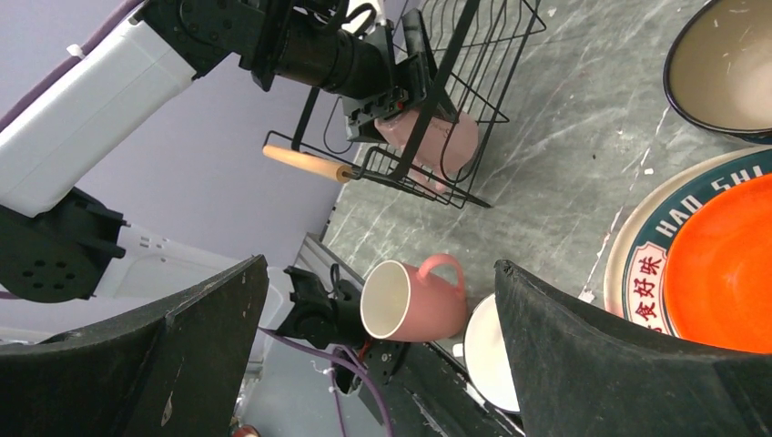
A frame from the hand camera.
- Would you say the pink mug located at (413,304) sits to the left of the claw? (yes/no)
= no
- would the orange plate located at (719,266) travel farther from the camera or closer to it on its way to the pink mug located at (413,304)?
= farther
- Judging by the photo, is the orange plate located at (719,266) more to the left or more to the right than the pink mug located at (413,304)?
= right
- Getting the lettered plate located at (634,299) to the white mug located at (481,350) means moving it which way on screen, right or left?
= left
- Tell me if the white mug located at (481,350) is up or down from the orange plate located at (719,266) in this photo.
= down
